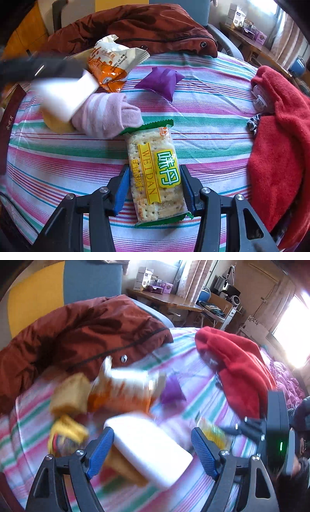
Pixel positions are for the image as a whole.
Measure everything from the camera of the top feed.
**Quick one: depth of the cracker packet seen at 155,174? Report lengths in cm. No need to be exact.**
about 10 centimeters

**Work out how far the striped cloth seen at 213,135 is from the camera's viewpoint. Report lengths in cm. No need to be exact.**
about 14 centimeters

**Along the viewing direction, how far away is the point at 153,200? Report lengths in cm. No need to be exact.**
about 9 centimeters

